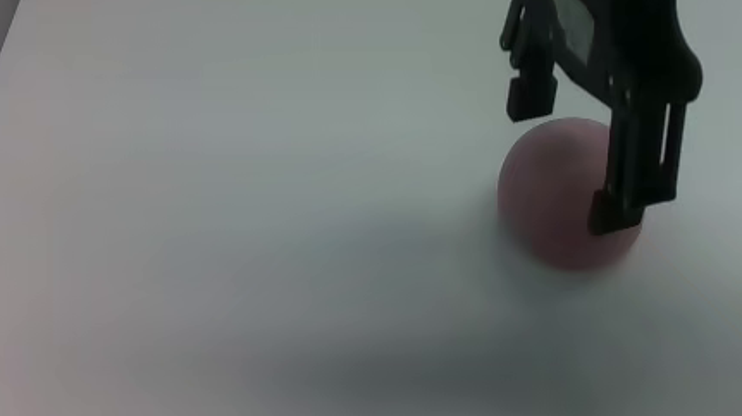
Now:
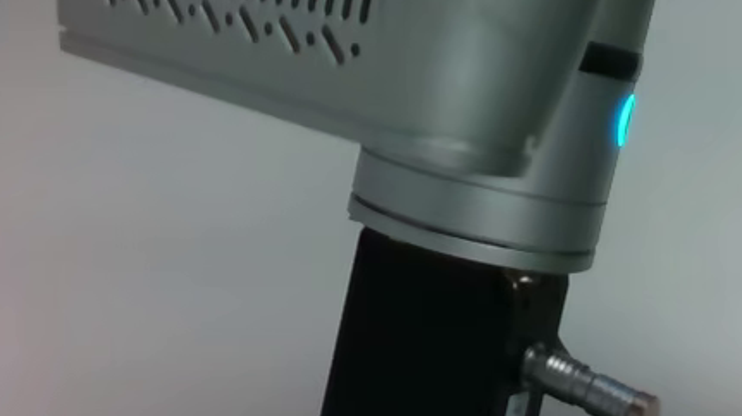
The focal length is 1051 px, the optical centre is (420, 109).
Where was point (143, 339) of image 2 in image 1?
[180, 254]
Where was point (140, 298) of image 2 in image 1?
[178, 215]
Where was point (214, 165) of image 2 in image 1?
[254, 93]
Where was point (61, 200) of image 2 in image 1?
[106, 118]
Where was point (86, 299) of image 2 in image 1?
[127, 214]
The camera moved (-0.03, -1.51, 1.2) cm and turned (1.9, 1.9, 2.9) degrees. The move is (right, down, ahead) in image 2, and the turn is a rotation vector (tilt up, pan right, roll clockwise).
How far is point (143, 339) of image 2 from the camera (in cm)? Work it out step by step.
Match in image 1: (180, 254)
Lens distortion: small
Without the rotation = (180, 254) rotated by (-1.9, -1.9, -2.9) degrees = (150, 304)
Disparity in y = 304 - 339 = -35 px
Pixels from centre = 304 - 109 = 195 px
Depth = (focal length * move down - pixels from centre * move ahead) / disparity = (1051 * (-1.51) - 195 * 1.2) / (-35) = (-1587.01 - 234) / (-35) = -1821.01 / (-35) = 52.0 cm
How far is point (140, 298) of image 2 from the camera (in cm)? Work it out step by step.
Match in image 1: (178, 215)
Lens distortion: small
Without the rotation = (178, 215) rotated by (-1.9, -1.9, -2.9) degrees = (147, 265)
Disparity in y = 265 - 298 = -33 px
Pixels from centre = 265 - 109 = 156 px
Depth = (focal length * move down - pixels from centre * move ahead) / disparity = (1051 * (-1.51) - 156 * 1.2) / (-33) = (-1587.01 - 187.2) / (-33) = -1774.21 / (-33) = 53.8 cm
